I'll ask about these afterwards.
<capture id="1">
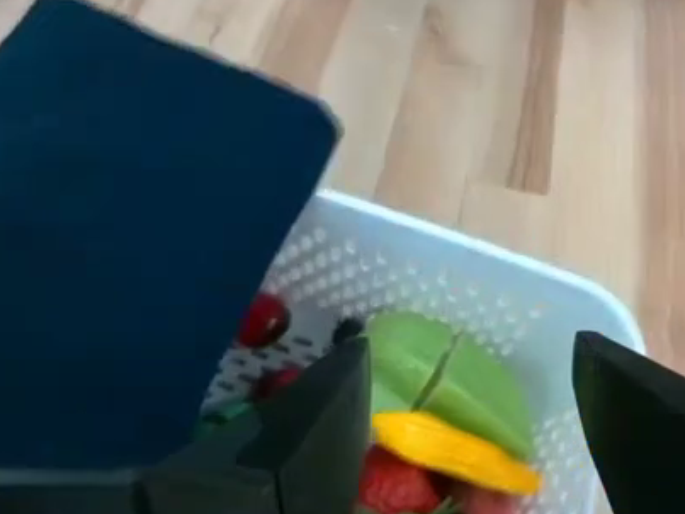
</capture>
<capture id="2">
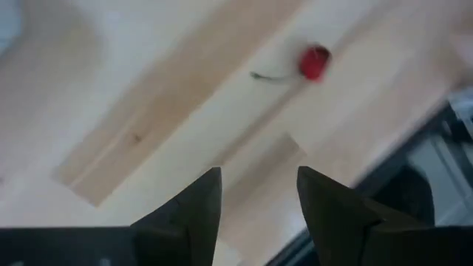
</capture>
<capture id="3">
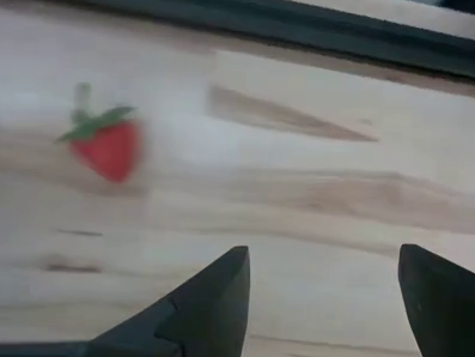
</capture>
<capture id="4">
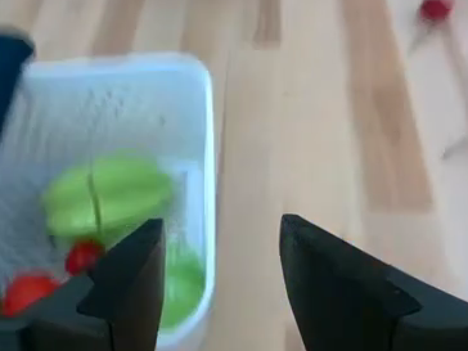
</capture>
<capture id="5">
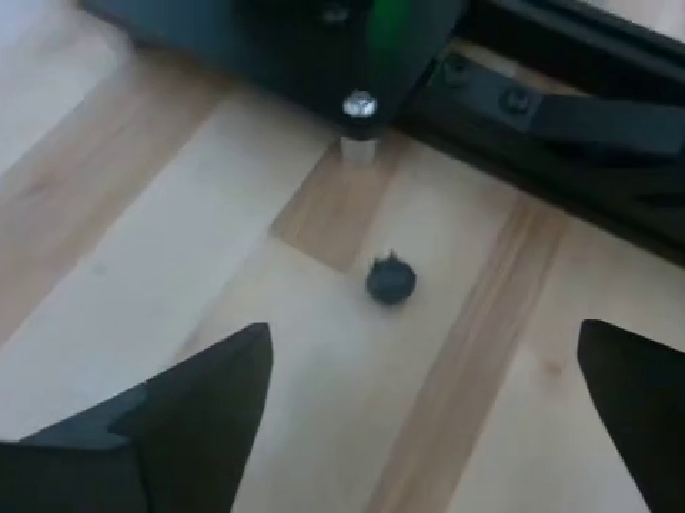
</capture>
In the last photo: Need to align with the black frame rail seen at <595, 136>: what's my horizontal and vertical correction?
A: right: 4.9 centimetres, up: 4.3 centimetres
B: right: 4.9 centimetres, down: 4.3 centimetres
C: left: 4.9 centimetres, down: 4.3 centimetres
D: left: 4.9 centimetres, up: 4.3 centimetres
A
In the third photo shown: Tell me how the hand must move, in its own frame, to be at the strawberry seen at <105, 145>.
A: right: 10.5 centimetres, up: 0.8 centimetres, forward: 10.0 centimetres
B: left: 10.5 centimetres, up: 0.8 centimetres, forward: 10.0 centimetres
B
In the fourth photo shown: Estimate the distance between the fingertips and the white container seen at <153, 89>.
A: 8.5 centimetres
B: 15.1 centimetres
B
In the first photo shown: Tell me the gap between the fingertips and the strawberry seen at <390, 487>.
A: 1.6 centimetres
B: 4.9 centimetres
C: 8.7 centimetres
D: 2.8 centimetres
C
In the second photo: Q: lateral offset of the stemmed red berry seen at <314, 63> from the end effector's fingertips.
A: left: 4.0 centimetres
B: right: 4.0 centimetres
B
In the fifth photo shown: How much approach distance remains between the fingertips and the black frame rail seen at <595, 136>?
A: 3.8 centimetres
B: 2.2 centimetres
A
